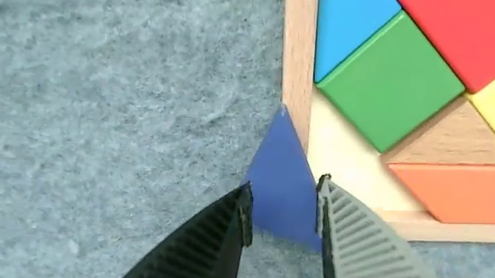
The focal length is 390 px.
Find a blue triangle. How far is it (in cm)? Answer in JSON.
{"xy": [357, 3], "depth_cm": 11.7}
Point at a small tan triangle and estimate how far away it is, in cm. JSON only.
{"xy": [456, 136], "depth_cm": 13.4}
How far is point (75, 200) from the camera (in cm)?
16.0
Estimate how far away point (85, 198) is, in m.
0.159
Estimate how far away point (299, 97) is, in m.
0.131
